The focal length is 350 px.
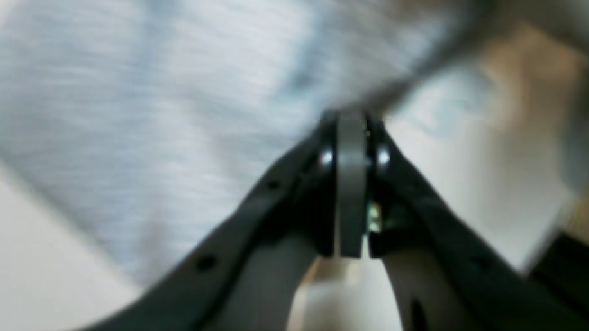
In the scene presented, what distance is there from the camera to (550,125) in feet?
0.441

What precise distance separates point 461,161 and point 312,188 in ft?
0.289

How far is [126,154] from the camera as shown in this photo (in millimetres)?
181

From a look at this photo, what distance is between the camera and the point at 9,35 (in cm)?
18.3

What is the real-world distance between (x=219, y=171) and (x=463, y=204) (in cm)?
11.3

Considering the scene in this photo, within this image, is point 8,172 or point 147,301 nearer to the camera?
point 147,301

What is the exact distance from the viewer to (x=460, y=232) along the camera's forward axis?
66mm

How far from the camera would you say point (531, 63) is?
0.433 feet

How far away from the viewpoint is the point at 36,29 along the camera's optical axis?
18.0cm

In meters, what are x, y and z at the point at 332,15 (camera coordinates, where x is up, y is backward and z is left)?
(0.065, -0.148, -0.017)

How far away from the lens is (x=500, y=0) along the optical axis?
131 mm

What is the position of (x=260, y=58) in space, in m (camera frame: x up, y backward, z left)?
(0.048, -0.158, 0.015)

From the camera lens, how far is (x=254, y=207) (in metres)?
0.081

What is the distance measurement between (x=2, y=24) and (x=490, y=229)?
24.8cm

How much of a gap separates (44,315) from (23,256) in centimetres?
3.3

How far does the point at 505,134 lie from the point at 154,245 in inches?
6.81

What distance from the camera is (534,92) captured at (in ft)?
0.439

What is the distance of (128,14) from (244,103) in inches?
2.64

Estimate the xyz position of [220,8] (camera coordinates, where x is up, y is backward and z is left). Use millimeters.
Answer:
(70, -159, 32)

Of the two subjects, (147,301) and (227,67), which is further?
(227,67)
